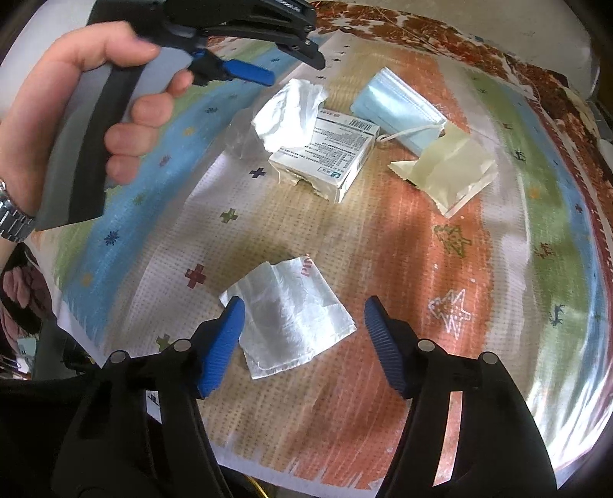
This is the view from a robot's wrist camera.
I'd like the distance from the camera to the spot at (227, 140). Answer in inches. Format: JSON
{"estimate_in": 10.0}
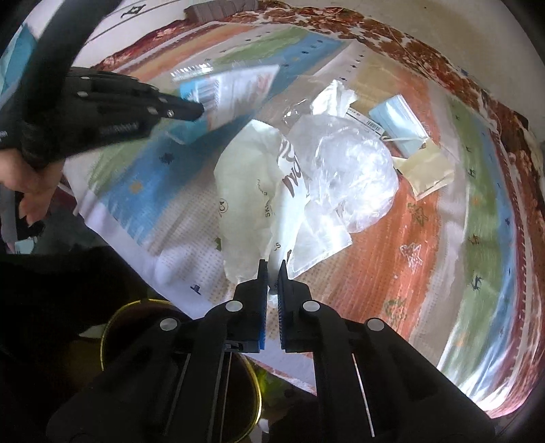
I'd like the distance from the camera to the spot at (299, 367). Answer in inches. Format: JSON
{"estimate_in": 6.4}
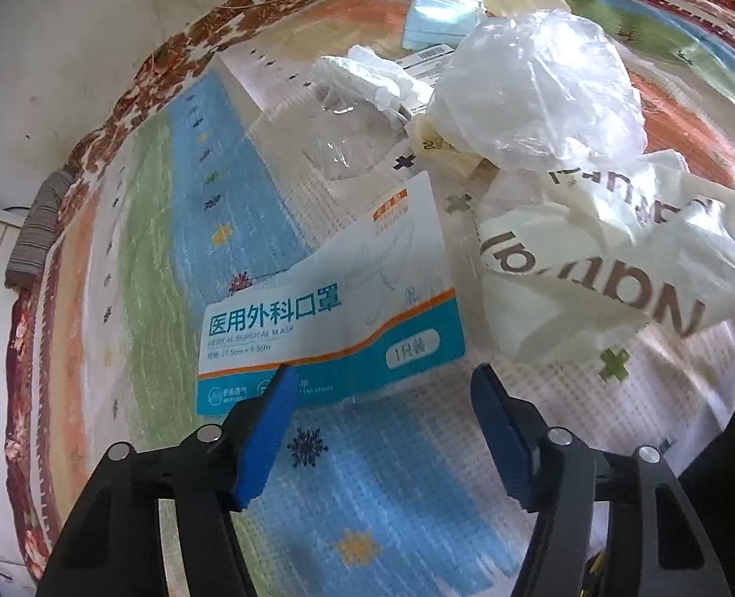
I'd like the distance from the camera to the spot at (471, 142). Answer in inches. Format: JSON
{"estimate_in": 4.0}
